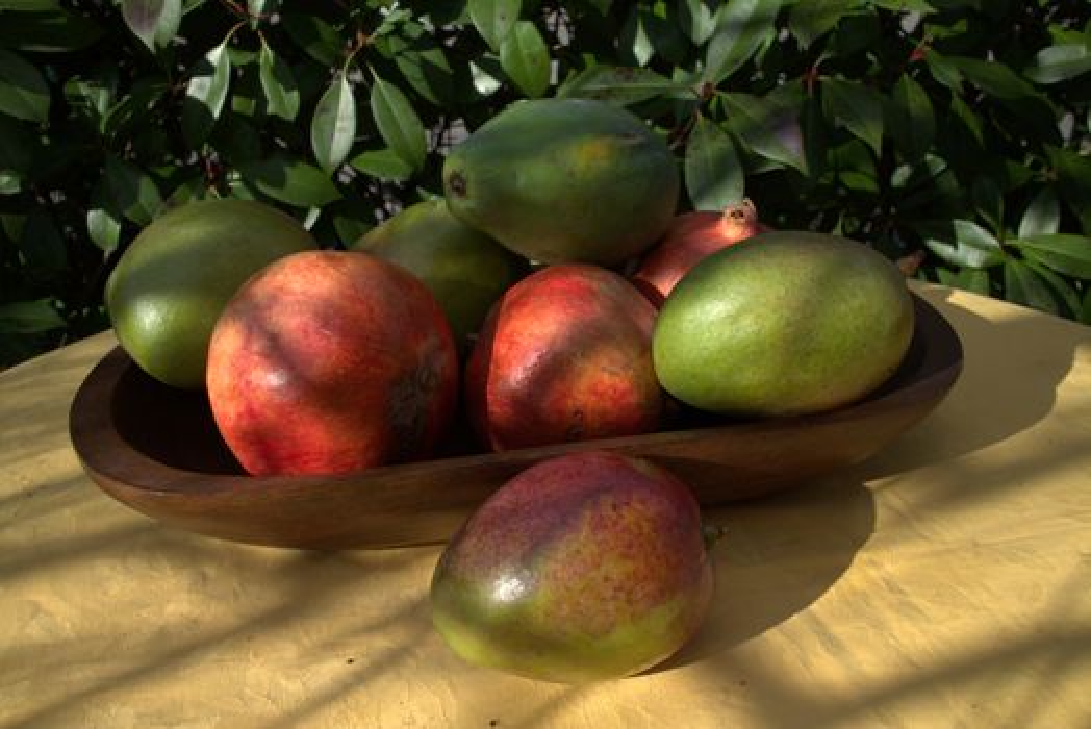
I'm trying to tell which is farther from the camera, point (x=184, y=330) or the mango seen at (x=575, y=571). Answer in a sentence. Point (x=184, y=330), it's more distant.
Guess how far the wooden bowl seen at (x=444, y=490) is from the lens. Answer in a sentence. The camera is 75.4 cm from the wooden bowl seen at (x=444, y=490).
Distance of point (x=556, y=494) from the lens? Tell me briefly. Close to 72.1 cm.
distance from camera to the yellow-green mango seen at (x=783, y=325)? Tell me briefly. 78.5 cm or so.
